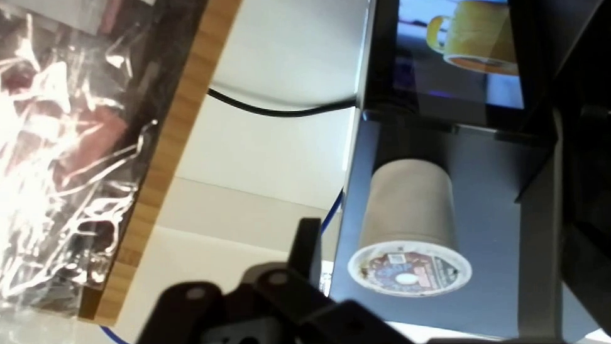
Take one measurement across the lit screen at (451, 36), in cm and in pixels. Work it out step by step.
Real size ≈ 5.6 cm
Opposite edges: (397, 28), (514, 46)
Size in pixels = √((514 - 397)² + (46 - 28)²) = 118 px
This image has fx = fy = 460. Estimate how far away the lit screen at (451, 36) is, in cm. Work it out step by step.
Depth = focal length · real size / size in pixels = 460 · 5.6 / 118 = 21.8 cm
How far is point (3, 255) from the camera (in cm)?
14.1
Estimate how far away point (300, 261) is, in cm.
12.7
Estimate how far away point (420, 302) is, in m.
0.32
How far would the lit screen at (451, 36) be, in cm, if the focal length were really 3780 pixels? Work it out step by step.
Depth = focal length · real size / size in pixels = 3780 · 5.6 / 118 = 179.4 cm
